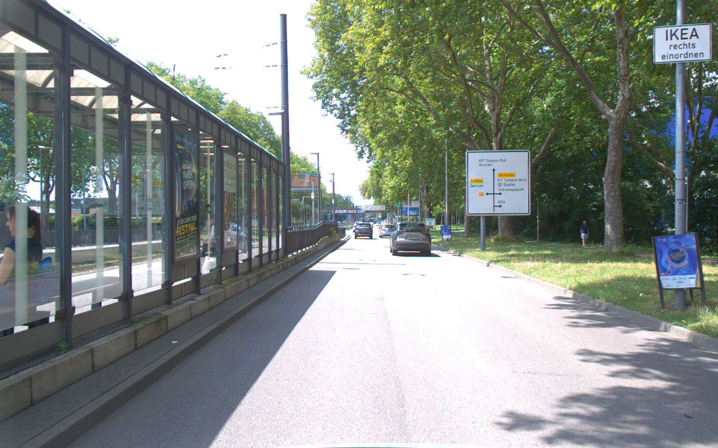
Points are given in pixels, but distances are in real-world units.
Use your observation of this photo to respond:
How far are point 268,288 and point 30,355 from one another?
7.90 m

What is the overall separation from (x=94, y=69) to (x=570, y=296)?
10636 millimetres

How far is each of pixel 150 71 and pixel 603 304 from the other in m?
9.02

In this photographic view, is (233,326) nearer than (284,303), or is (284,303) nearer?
(233,326)

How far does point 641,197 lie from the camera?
49805 mm

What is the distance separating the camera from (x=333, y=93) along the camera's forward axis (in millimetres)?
40689

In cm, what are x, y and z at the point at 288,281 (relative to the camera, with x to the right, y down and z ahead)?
(-186, 141, 1461)

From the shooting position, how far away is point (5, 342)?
4512 millimetres

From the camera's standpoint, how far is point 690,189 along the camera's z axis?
35500 millimetres

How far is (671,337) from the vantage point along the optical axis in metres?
8.41

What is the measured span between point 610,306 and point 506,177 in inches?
800

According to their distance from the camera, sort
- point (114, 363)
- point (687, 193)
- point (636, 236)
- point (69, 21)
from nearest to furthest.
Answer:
point (69, 21) → point (114, 363) → point (687, 193) → point (636, 236)

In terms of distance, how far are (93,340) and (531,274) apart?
13.5 meters

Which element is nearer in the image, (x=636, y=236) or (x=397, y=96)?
(x=397, y=96)

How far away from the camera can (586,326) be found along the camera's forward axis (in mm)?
9243

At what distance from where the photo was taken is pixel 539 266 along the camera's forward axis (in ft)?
60.5

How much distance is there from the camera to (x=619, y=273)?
1482 cm

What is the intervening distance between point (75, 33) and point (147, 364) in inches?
120

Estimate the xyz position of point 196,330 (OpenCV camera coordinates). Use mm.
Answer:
(-2136, 1335, 7667)

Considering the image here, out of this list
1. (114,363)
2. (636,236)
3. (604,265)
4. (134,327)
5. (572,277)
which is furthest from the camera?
(636,236)

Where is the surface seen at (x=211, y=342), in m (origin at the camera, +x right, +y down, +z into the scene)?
(-1.91, 1.45, 7.49)

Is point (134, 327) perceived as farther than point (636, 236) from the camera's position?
No

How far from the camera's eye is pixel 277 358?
680cm
